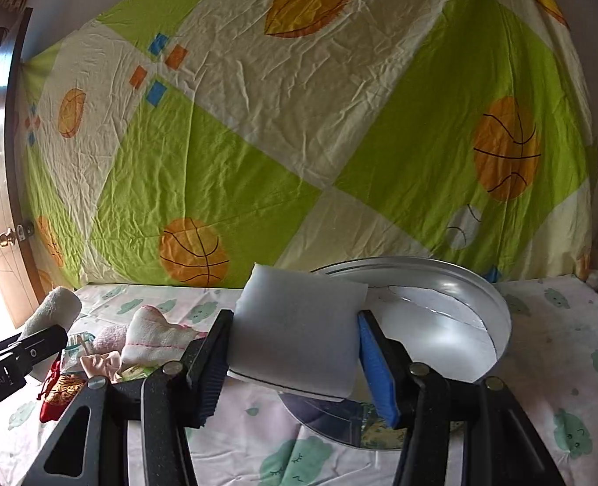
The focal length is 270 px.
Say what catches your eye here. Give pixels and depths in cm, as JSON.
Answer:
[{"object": "white sponge block", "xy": [298, 335], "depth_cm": 10.7}, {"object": "round blue tin", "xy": [467, 322], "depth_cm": 28.4}]

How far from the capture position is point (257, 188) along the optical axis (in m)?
0.39

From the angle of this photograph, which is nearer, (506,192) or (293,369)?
(293,369)

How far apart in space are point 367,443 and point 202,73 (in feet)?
1.63

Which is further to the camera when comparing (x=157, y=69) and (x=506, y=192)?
(x=157, y=69)

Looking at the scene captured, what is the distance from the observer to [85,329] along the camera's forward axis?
0.36 m

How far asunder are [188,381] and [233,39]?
0.43m

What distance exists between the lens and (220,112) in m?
0.35

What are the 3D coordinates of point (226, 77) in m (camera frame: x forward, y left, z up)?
(0.336, 0.106, 0.247)

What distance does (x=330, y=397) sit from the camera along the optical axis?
96 mm

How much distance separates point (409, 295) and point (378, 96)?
0.28 metres

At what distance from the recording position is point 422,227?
384 mm

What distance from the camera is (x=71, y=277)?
1.935ft

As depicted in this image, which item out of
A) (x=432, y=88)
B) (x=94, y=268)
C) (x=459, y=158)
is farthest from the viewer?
(x=94, y=268)

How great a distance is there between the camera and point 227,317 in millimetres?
111

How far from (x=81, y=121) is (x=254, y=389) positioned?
2.049 ft

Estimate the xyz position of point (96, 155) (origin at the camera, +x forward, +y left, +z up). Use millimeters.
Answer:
(422, 418, 183)

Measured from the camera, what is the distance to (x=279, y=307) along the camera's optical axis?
116 millimetres
